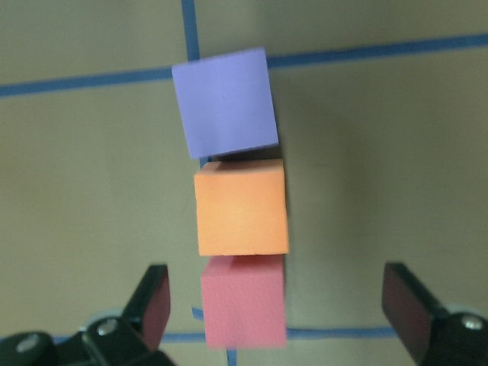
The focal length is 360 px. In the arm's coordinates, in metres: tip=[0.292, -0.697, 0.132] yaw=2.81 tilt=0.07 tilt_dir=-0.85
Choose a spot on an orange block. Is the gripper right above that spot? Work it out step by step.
Orange block: pixel (241, 209)
Spot straight below the gripper: (277, 219)
Error right in the image ≈ -0.023 m
Error up in the image ≈ 0.007 m
Image right, in the arm's axes = (cos(yaw), sin(yaw)) = (cos(2.81), sin(2.81)) = (-0.946, 0.326)
Image up, in the arm's axes = (-sin(yaw), cos(yaw)) = (-0.326, -0.946)
Move = error right · image right + error up · image up = -0.023 · (-0.946, 0.326) + 0.007 · (-0.326, -0.946) = (0.019, -0.014) m
New position = tip + move = (0.292, -0.697) + (0.019, -0.014) = (0.311, -0.711) m
Distance to move = √(0.019² + (-0.014)²) = 0.024 m
Lined up (within 0.02 m)? 0.024 ≥ 0.02, so no
